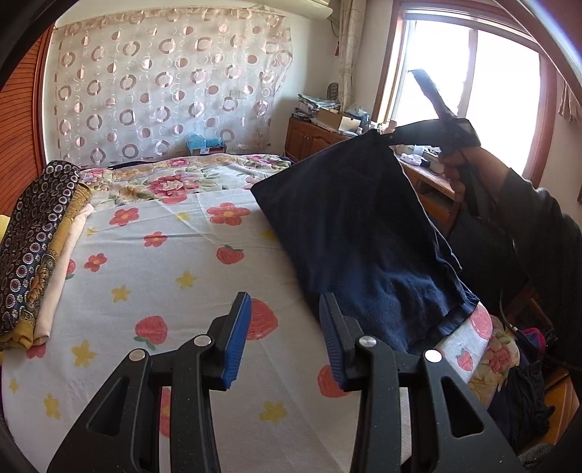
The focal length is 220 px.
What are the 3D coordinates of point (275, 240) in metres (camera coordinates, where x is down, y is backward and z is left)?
(-0.007, -0.312, 0.014)

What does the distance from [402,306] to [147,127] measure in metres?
2.055

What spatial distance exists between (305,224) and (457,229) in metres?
0.736

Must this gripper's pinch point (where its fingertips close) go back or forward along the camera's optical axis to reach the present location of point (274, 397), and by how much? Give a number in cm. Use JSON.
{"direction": "forward", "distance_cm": 2.1}

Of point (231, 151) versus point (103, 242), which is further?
point (231, 151)

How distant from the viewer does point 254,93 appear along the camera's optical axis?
170.4 cm

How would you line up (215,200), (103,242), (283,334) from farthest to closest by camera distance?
(215,200), (103,242), (283,334)

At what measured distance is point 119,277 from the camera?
0.681 ft

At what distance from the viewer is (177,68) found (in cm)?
124.9

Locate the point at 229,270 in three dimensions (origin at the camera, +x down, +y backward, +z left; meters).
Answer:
(0.028, -0.255, 0.065)

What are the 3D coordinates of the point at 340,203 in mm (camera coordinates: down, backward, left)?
(-58, -302, -76)

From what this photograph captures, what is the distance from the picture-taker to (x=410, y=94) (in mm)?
1332

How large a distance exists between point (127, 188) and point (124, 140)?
38.90 inches

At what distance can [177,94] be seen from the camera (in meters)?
1.402

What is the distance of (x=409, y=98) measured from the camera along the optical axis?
1.356 meters

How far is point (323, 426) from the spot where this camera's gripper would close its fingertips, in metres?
0.113

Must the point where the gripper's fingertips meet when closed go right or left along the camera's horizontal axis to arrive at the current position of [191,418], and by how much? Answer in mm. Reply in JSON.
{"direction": "left", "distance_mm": 25}

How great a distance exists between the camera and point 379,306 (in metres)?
0.221

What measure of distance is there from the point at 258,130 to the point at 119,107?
1.322m

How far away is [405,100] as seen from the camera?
139.5 cm

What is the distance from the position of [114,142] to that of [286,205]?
6.332 feet

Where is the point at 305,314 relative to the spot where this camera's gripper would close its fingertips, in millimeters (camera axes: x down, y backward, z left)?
(36, -95, -20)

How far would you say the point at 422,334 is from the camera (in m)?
0.208

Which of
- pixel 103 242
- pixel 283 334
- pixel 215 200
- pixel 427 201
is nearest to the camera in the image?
pixel 283 334

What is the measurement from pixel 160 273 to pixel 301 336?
0.169m

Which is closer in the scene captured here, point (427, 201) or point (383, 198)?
point (383, 198)

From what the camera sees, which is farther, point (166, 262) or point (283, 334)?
point (166, 262)
